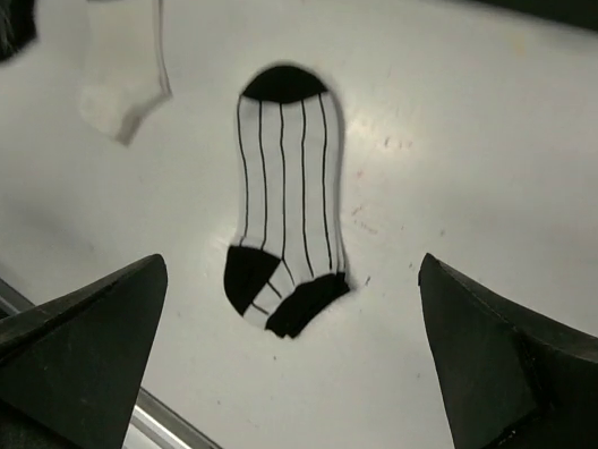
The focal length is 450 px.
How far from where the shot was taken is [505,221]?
11.58 inches

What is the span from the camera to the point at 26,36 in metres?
0.456

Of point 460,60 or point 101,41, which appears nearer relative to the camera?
point 460,60

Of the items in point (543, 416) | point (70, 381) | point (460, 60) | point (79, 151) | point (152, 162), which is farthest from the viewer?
point (79, 151)

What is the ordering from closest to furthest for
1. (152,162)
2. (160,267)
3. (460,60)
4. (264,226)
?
(160,267), (460,60), (264,226), (152,162)

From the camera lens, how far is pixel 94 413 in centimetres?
10.3

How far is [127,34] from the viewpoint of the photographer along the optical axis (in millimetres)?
406

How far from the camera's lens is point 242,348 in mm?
363

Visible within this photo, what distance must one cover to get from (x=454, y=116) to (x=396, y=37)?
0.073 meters

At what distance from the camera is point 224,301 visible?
37.0cm

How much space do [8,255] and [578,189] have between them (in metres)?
0.513

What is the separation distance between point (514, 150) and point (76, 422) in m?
0.289

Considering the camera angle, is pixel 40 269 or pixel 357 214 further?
pixel 40 269

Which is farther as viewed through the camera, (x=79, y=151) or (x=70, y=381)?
(x=79, y=151)

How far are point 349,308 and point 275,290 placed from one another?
57mm

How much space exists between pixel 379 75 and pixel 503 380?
0.915 ft

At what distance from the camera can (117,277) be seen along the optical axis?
4.76 inches

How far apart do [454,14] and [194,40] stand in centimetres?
21.6

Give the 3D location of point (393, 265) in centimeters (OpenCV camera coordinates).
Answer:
(6.8, 3.0, 32.1)

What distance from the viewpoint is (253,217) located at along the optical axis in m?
0.359

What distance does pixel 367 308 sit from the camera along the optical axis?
0.327 metres

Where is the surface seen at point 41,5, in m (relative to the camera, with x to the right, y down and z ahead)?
(-0.264, -0.225, 0.451)

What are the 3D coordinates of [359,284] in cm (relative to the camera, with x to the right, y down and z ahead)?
(4.5, 4.4, 32.9)
